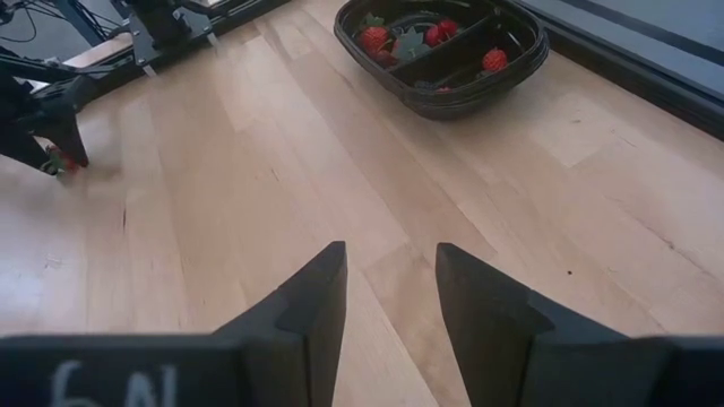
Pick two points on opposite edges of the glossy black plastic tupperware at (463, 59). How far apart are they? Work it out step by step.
Real span: about 17.5 cm
Opposite edges: (355, 59), (544, 59)
Apparent span = 544 - 355 = 189 px
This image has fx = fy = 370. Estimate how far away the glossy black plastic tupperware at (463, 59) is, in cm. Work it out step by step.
Depth = focal length * real span / apparent span = 370 * 17.5 / 189 = 34.3 cm
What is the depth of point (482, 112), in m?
0.354
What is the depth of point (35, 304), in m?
0.348
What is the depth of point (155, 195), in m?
0.400
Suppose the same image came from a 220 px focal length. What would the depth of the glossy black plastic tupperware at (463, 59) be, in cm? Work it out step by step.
Depth = focal length * real span / apparent span = 220 * 17.5 / 189 = 20.4 cm
